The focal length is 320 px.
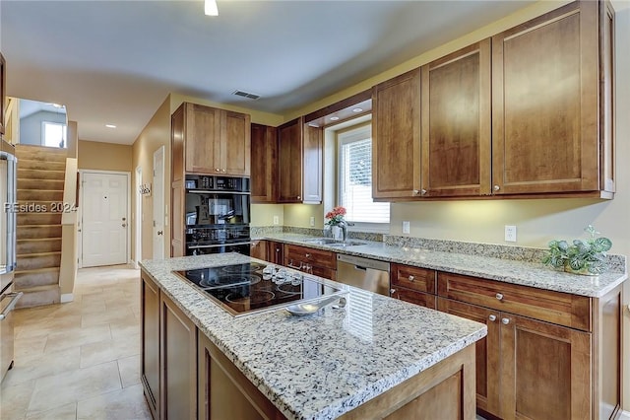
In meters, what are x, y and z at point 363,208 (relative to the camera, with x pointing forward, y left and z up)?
(3.82, -0.58, 0.02)

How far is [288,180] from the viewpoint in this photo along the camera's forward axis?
422cm

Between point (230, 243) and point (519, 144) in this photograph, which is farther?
point (230, 243)

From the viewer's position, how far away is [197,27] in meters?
2.50

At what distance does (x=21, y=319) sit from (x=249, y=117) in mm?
3542

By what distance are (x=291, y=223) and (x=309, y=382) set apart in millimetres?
4117

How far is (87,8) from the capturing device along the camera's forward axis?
2.27 m

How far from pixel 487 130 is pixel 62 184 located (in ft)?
21.0

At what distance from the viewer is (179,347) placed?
139 cm

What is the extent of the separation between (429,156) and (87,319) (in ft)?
13.4

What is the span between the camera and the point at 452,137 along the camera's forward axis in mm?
2357

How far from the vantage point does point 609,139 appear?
179 centimetres

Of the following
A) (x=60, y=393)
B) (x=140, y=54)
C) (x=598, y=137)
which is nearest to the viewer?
(x=598, y=137)

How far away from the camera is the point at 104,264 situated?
22.7ft

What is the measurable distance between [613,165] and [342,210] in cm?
223

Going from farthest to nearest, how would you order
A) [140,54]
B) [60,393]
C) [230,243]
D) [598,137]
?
[230,243]
[140,54]
[60,393]
[598,137]

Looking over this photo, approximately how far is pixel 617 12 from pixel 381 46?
60.3 inches

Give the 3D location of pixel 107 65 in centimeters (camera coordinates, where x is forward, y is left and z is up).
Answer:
(318, 207, 144)

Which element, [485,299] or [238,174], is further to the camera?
[238,174]

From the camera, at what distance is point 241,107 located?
4.54 meters

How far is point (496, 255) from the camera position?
7.81ft

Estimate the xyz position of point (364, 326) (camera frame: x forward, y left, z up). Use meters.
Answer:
(1.02, -0.16, -0.37)

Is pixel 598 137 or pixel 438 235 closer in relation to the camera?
pixel 598 137
